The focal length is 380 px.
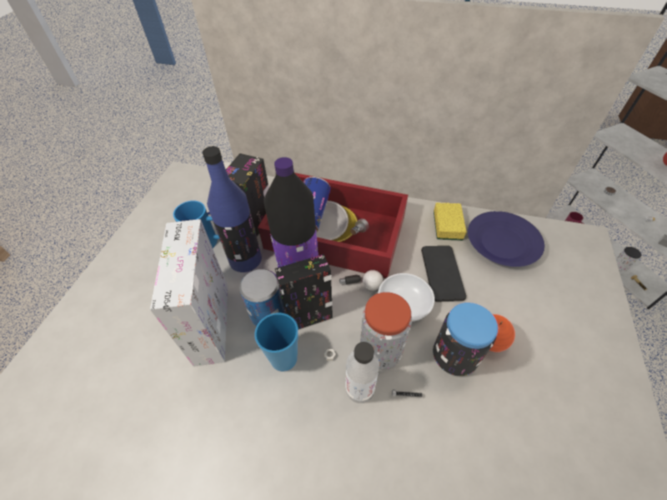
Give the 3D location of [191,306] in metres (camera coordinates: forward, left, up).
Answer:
(0.565, 0.211, -0.084)

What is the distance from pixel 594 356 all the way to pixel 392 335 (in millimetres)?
422

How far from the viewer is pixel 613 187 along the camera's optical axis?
186.8 centimetres

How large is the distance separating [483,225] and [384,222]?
0.786ft

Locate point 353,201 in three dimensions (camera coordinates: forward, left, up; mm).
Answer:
(959, -49, 123)

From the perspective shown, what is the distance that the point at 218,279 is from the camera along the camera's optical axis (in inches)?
29.79

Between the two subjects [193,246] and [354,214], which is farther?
[354,214]

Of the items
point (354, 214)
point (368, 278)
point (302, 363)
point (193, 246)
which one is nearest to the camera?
point (193, 246)

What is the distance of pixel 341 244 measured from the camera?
80.9 centimetres

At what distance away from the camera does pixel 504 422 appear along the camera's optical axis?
0.651 metres

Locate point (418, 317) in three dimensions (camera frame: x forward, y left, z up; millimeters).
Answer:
(762, -169, -136)

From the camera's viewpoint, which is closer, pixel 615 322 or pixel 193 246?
pixel 193 246

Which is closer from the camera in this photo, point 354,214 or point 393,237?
point 393,237

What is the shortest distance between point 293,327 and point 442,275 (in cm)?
36.0

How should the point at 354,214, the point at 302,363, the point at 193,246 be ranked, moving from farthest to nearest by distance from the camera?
the point at 354,214 → the point at 302,363 → the point at 193,246

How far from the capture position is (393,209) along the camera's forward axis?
938mm

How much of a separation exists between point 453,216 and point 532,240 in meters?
0.186

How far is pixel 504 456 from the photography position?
0.618 meters

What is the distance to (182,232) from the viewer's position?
651 mm

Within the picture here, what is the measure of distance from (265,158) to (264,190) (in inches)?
24.73

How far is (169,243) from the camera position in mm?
636

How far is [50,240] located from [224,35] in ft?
5.357

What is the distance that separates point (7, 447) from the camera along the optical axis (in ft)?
2.091
